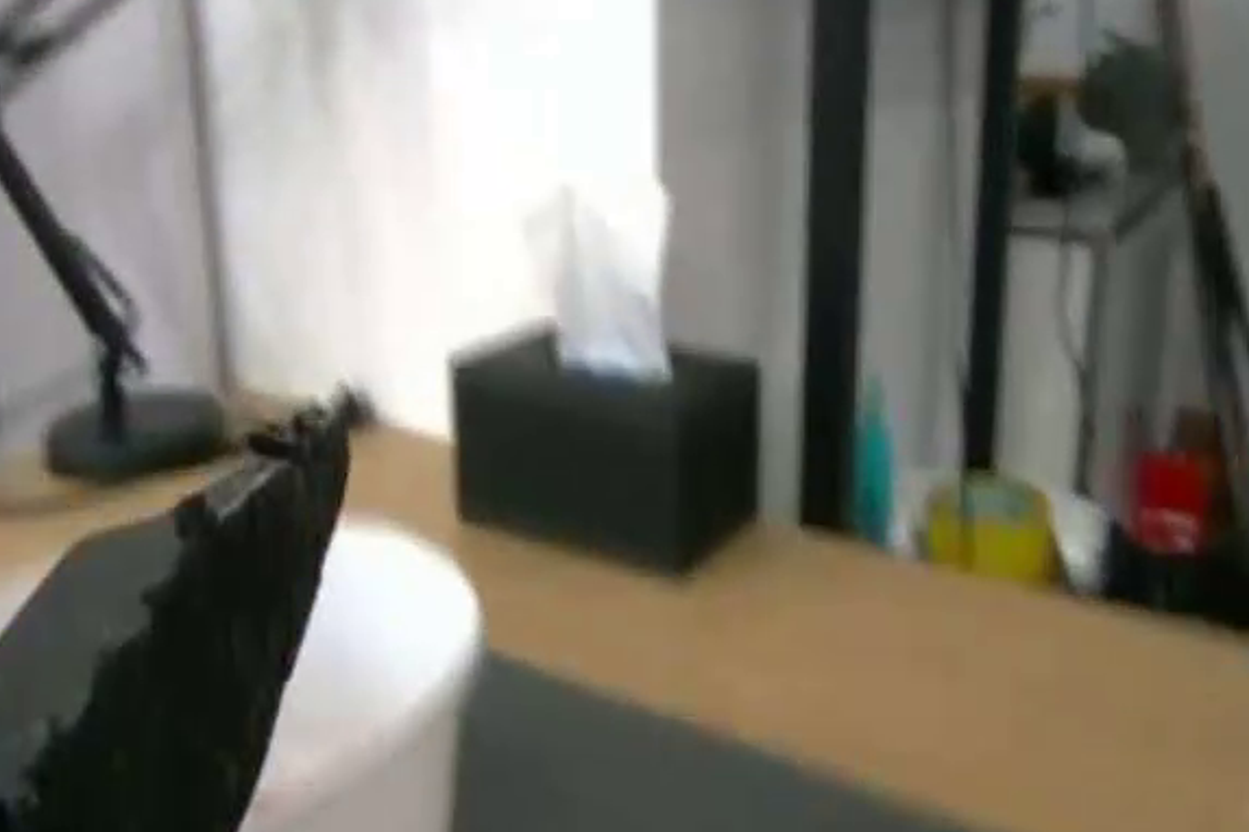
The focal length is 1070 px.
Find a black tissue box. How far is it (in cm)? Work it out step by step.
Location: (600, 462)
Endpoints: (454, 428), (758, 472)
Size in the image = √((758 − 454)² + (472 − 428)²) = 307 px
True size ≈ 23.1 cm
Depth = focal length × true size / size in the image = 1070 × 23.1 / 307 = 80.5 cm
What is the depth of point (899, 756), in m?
0.568
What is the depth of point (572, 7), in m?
0.832
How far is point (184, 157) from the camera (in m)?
1.050
